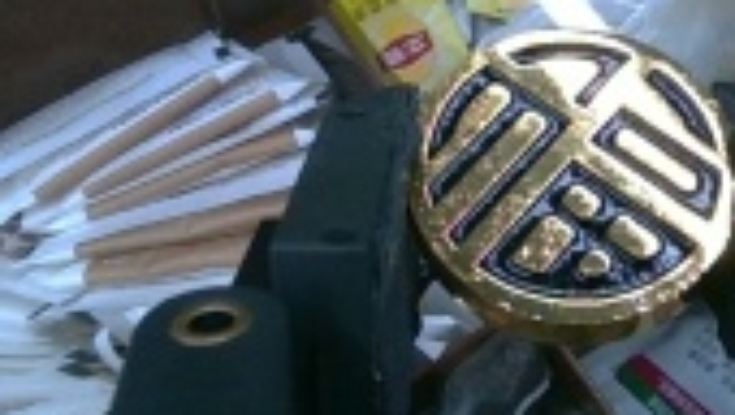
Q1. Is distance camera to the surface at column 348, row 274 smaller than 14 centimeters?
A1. Yes.

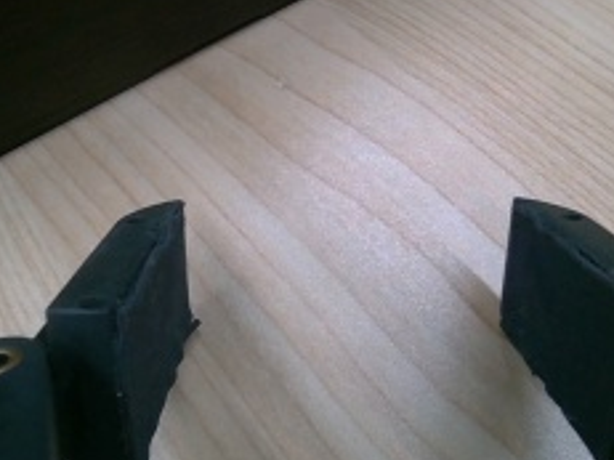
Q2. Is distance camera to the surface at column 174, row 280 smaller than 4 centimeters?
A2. No.

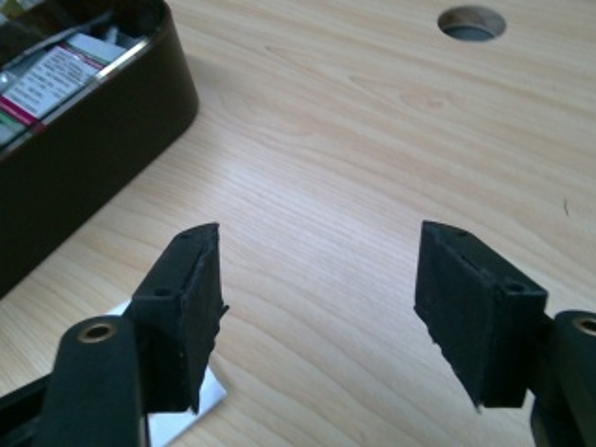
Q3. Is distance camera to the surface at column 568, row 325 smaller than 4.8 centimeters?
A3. No.

